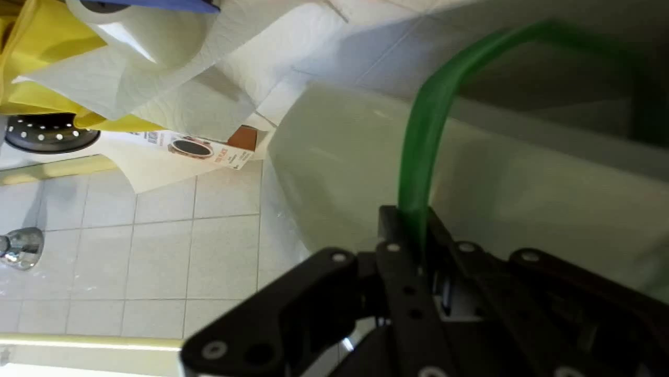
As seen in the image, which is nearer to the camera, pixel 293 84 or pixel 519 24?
pixel 519 24

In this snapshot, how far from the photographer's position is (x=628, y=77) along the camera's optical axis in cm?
36.2

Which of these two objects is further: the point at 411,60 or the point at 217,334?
the point at 411,60

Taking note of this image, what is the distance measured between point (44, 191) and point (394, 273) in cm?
76.0

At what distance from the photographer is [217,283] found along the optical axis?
50.6 centimetres

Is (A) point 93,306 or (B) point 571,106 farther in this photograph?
(A) point 93,306

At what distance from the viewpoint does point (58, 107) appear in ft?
1.049

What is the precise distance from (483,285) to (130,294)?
575mm

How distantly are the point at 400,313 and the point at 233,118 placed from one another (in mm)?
306

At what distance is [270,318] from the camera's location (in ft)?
0.304

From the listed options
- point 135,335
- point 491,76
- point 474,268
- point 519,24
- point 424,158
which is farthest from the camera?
point 135,335

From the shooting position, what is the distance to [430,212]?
6.17 inches

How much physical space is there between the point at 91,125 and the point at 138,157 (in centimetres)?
20.3

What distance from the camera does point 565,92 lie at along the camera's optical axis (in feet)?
1.265

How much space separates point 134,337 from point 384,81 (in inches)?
18.98

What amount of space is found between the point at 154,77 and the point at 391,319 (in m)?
0.227

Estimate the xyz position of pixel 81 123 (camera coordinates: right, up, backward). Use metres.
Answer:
(-0.220, 0.057, -0.329)

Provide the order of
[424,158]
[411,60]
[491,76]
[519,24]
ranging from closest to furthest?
[424,158] < [519,24] < [411,60] < [491,76]

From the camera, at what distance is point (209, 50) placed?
0.814ft

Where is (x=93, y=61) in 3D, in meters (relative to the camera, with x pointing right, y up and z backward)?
(-0.159, 0.084, -0.250)

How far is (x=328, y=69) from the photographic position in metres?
0.339

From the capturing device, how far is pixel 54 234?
62.8 cm

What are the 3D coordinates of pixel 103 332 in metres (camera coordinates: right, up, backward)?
(-0.337, -0.205, -0.553)
